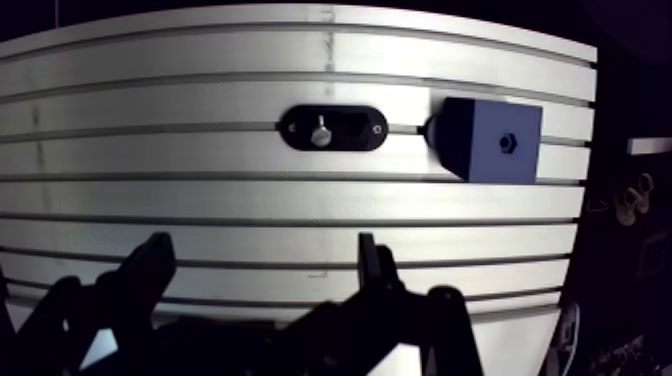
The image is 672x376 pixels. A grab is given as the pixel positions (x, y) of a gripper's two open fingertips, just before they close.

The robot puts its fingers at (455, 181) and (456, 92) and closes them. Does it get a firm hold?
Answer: Yes

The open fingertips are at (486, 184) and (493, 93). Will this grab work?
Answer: Yes

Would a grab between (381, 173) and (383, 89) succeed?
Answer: No

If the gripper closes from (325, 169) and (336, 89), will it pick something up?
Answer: Yes

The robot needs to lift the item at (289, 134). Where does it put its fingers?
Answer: [[333, 99], [333, 160]]

